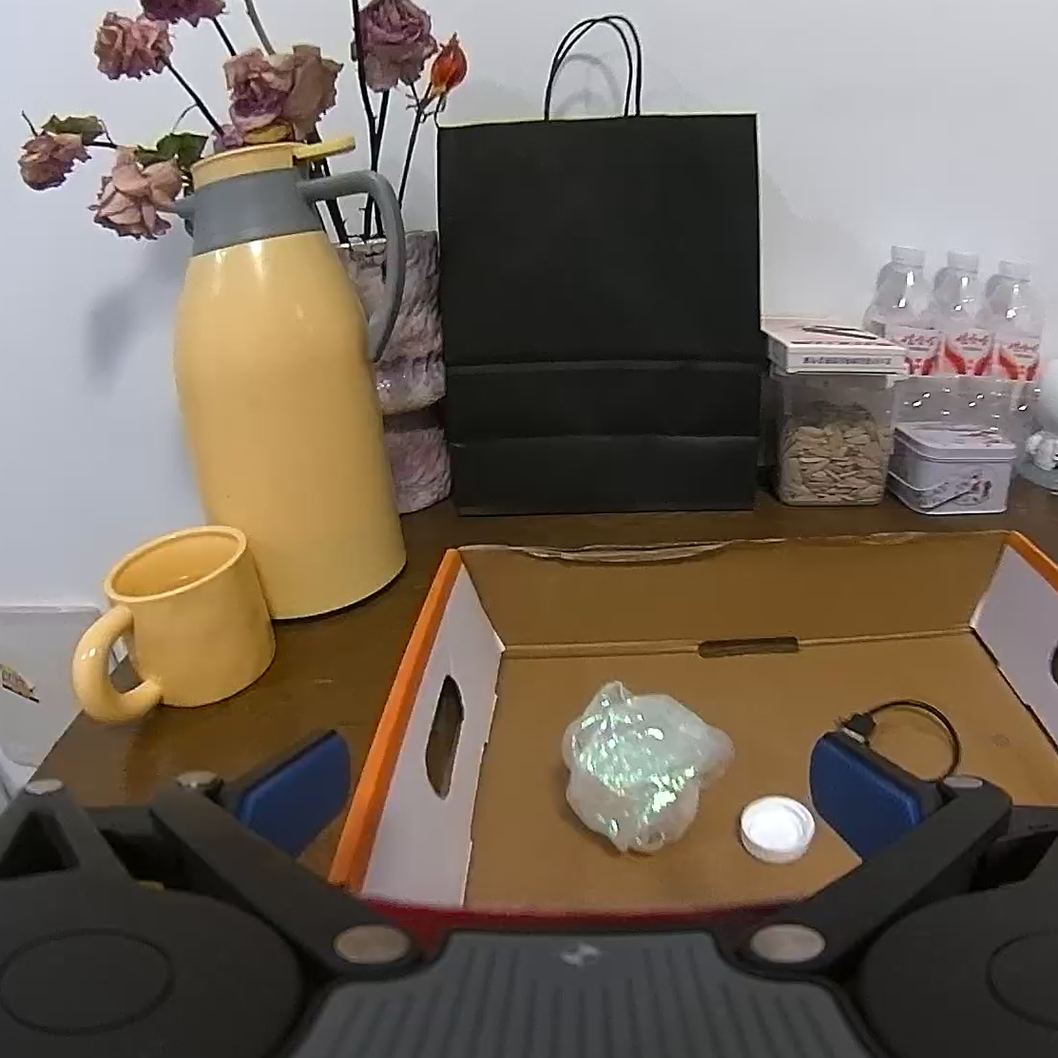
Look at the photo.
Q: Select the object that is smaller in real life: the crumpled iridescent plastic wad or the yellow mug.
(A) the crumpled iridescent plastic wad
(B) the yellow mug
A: A
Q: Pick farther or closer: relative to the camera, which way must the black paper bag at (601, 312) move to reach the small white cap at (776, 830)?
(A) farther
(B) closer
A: B
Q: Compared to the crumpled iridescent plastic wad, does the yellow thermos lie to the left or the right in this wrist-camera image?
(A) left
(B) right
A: A
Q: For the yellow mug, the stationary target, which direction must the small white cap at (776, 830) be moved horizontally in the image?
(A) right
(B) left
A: B
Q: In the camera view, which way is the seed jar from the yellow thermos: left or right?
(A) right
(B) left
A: A
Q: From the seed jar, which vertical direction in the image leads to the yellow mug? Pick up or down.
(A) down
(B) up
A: A
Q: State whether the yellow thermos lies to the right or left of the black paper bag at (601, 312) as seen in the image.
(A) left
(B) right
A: A
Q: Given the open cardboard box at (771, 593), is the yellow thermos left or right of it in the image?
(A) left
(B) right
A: A
